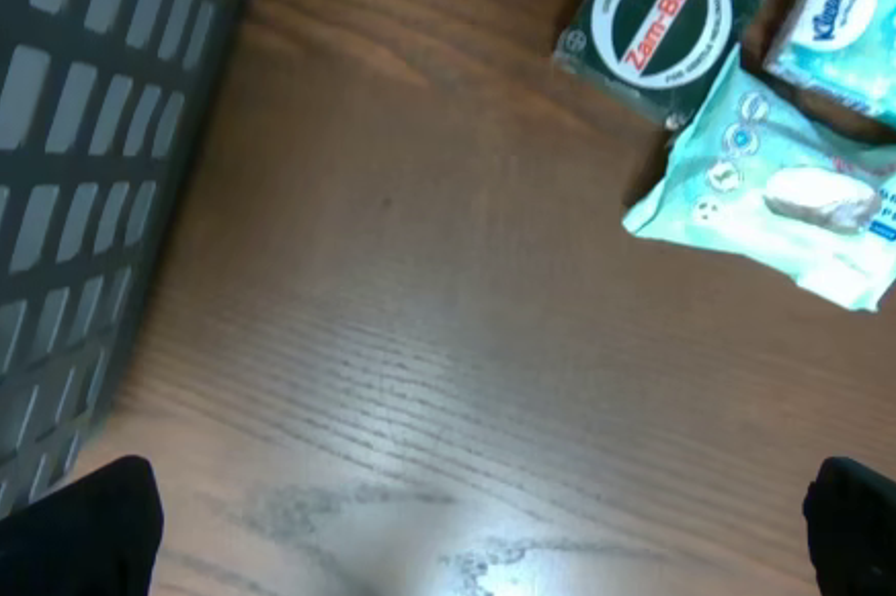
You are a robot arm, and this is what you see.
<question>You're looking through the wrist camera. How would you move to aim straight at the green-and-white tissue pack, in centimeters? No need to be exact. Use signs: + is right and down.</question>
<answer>16, -4</answer>
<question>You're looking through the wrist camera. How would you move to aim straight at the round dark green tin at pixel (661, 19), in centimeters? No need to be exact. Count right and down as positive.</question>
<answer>7, -4</answer>
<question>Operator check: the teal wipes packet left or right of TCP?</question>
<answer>right</answer>
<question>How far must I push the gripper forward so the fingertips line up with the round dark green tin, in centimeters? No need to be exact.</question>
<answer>21</answer>
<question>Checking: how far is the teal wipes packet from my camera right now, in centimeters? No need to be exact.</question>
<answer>27</answer>
